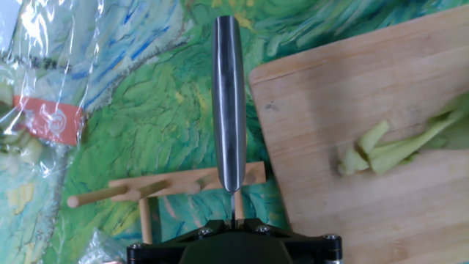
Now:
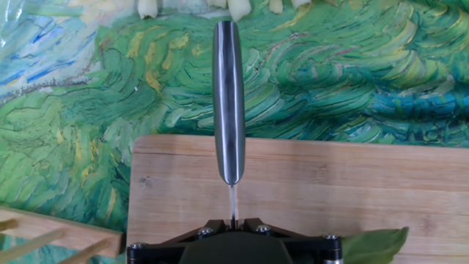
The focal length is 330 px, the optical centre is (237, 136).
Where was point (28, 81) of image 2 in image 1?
[132, 59]
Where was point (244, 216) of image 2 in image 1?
[371, 106]
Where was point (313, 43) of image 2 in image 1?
out of view
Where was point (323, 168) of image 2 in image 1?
[428, 40]
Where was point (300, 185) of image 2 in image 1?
[413, 62]
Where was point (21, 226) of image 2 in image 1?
[173, 184]
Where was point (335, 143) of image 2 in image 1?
[430, 15]
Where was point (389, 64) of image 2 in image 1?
out of view
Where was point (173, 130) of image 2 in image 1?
[276, 58]
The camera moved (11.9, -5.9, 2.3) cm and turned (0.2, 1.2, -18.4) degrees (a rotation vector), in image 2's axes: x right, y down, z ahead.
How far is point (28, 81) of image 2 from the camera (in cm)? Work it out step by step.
In image 1: (132, 59)
Lens distortion: small
With the camera's turn undone = (132, 59) rotated by (-0.2, -1.2, 18.4) degrees = (154, 29)
Parallax in x = 154 − 28 = 126 px
Pixels from centre = 154 − 237 = -83 px
Depth = (focal length × move right − pixels from centre × move ahead) ÷ parallax = (330 × 11.9 − (-83) × 2.3) ÷ 126 = (3927 − (-190.9)) ÷ 126 = 4117.9 ÷ 126 = 32.7 cm
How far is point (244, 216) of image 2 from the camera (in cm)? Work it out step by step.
In image 1: (371, 106)
Lens distortion: small
With the camera's turn undone = (371, 106) rotated by (-0.2, -1.2, 18.4) degrees = (366, 150)
Parallax in x = 366 − 244 = 122 px
Pixels from centre = 366 − 237 = 129 px
Depth = (focal length × move right − pixels from centre × move ahead) ÷ parallax = (330 × 11.9 − 129 × 2.3) ÷ 122 = (3927 − 296.7) ÷ 122 = 3630.3 ÷ 122 = 29.8 cm
